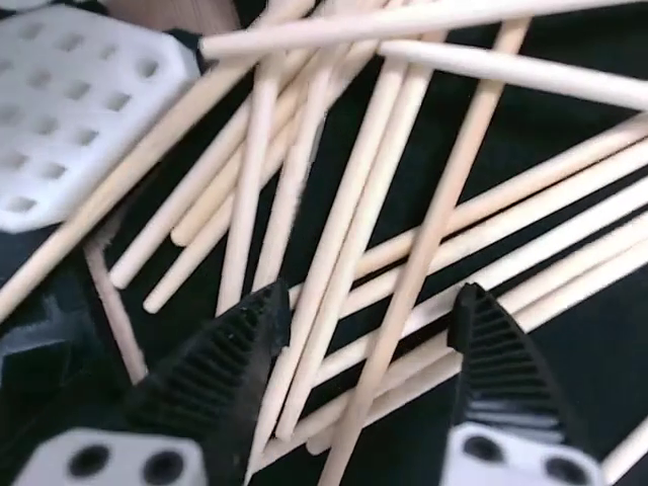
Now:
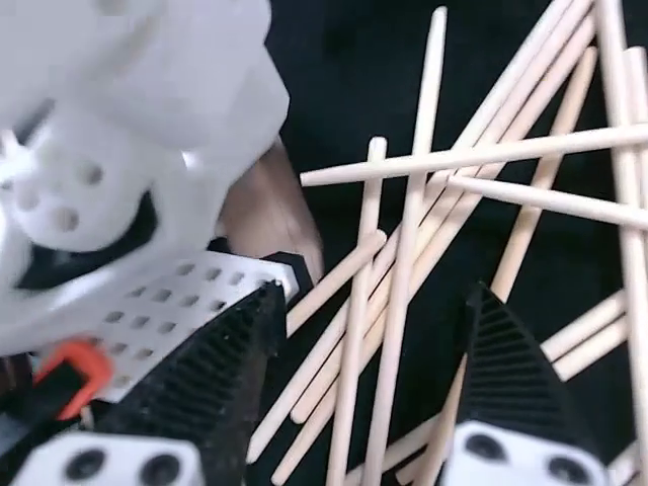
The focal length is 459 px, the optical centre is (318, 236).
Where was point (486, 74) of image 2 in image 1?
out of view
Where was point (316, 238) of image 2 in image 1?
[229, 21]
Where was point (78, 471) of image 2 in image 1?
on the gripper
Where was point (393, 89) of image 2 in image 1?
out of view
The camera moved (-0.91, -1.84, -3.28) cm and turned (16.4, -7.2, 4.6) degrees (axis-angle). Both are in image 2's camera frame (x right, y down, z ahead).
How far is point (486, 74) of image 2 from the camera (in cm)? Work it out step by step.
Same point in image 1: out of view, so can't triangulate
Estimated depth ≈ 15.7 cm
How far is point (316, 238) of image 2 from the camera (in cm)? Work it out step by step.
Same point in image 1: (229, 21)
Lens distortion: small
Corrected for the turn = (229, 21) rotated by (-16.4, 7.2, -4.6) degrees = (283, 173)
Disparity in y = 173 − 238 = -65 px
Pixels from centre = 173 − 236 = -63 px
Depth = (focal length × move down − pixels from centre × move ahead) ÷ disparity = (459 × (-1.84) − (-63) × (-3.28)) ÷ (-65) = (-844.56 − 206.64) ÷ (-65) = -1051.2 ÷ (-65) = 16.2 cm
